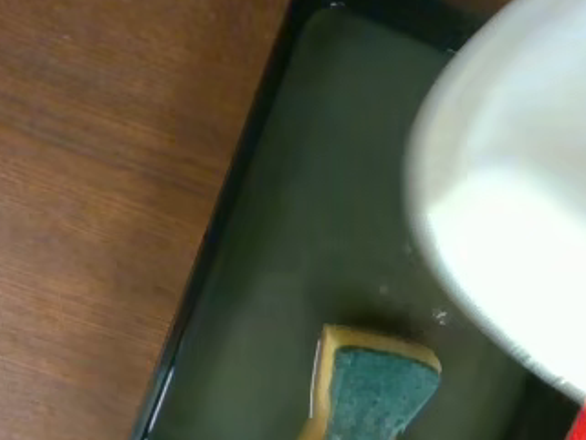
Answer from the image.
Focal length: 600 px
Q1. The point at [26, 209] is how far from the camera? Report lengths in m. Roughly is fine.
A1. Approximately 0.27 m

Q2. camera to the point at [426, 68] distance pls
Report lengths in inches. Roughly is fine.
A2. Approximately 11 in

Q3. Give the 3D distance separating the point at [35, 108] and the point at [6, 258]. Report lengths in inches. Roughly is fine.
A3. Approximately 3 in

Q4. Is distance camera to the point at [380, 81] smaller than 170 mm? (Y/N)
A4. N

